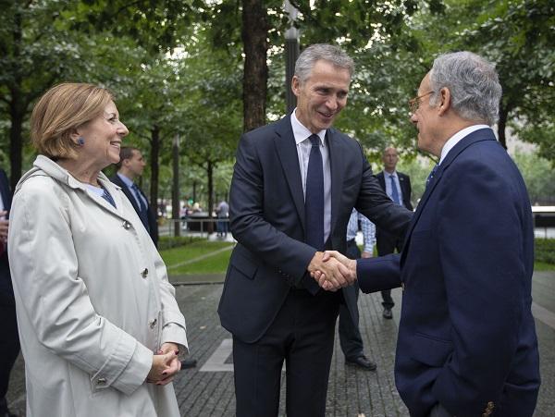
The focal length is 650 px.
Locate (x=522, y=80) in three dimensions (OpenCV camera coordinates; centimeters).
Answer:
(652, -340, 1727)

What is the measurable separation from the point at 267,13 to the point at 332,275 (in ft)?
17.3

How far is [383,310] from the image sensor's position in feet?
30.5

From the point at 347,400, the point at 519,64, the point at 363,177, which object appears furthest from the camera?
the point at 519,64

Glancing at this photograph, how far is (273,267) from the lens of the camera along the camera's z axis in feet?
9.96

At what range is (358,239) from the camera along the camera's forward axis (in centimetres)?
3075

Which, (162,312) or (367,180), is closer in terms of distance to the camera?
(162,312)

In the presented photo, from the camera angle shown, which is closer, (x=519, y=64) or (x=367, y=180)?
(x=367, y=180)

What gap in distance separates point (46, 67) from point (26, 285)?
45.8 feet

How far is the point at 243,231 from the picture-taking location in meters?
2.97

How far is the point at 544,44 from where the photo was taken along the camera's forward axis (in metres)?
10.3

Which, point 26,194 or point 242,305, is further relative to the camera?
point 242,305

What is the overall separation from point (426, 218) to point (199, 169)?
48.0m

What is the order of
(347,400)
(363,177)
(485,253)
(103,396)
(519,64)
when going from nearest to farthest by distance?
(485,253)
(103,396)
(363,177)
(347,400)
(519,64)

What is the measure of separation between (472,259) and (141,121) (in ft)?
64.3

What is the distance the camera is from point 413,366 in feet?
7.19

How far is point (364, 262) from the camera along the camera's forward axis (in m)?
2.92

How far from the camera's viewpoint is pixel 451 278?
1967 millimetres

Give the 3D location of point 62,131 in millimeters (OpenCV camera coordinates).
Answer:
(-809, -289, 2436)

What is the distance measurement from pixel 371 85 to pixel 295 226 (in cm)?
1626

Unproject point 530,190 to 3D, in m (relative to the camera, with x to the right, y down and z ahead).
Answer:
(29.97, -2.19, 76.75)

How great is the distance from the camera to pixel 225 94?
20.0m

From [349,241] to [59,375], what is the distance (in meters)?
4.74
